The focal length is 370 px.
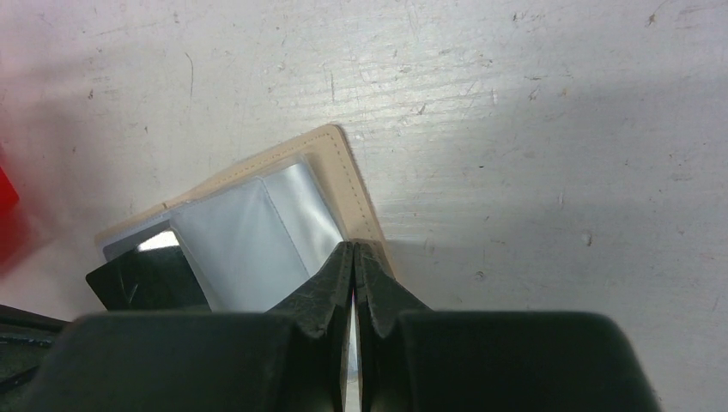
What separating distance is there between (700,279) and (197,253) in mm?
190

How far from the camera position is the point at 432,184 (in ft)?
0.453

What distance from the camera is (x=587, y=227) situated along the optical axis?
4.87 inches

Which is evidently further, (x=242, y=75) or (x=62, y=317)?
(x=62, y=317)

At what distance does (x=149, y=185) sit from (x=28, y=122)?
0.090 meters

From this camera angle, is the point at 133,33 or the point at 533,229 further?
the point at 133,33

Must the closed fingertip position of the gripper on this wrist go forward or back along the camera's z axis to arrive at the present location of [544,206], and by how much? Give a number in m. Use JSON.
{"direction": "back", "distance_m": 0.023}

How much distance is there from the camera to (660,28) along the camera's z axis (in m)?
0.107

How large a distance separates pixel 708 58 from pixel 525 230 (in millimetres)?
70

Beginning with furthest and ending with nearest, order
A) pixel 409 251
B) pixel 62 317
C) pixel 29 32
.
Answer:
1. pixel 62 317
2. pixel 29 32
3. pixel 409 251

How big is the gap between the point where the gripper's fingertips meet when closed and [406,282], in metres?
0.025

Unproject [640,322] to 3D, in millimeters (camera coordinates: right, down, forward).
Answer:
(94, 39, 124)

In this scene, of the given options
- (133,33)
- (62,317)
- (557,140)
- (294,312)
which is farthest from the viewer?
(62,317)

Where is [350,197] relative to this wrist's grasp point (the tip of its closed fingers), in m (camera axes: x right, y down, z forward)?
(-0.001, -0.021, -0.001)

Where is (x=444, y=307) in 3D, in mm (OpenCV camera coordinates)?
(33, 40, 147)

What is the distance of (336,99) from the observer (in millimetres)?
144

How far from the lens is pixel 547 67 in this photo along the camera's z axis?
11.8 centimetres

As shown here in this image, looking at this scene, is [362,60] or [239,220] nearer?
[362,60]

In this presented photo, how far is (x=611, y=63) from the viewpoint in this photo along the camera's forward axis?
0.112m

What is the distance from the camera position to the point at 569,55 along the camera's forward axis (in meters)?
0.115

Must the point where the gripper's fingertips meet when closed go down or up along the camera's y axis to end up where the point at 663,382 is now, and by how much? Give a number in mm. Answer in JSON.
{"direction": "down", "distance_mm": 42}

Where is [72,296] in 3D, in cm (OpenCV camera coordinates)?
(-17.6, 5.6, 22.5)

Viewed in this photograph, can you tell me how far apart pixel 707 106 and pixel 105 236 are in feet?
0.868

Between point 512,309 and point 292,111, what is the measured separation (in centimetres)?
11.6

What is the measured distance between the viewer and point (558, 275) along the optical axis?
0.130 m

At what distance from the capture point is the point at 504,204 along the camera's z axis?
0.430 feet

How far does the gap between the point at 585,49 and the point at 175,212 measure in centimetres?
17.7
